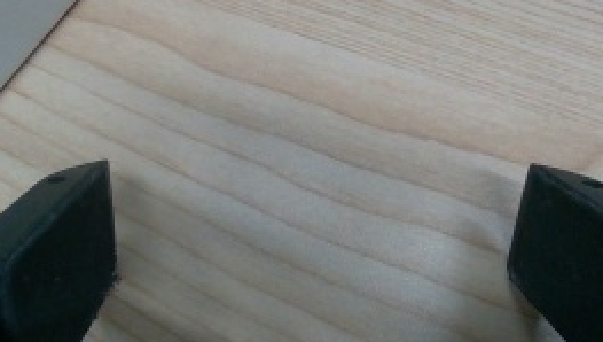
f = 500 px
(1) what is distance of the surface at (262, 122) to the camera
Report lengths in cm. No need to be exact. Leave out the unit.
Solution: 13
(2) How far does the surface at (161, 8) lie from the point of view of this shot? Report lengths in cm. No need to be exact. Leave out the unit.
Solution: 15
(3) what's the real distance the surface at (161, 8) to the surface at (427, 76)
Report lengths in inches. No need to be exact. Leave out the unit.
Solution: 3
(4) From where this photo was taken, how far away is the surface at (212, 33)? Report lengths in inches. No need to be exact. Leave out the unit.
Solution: 6
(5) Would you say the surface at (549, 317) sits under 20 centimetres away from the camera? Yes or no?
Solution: Yes.
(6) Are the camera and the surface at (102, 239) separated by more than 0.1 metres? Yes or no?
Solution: No.
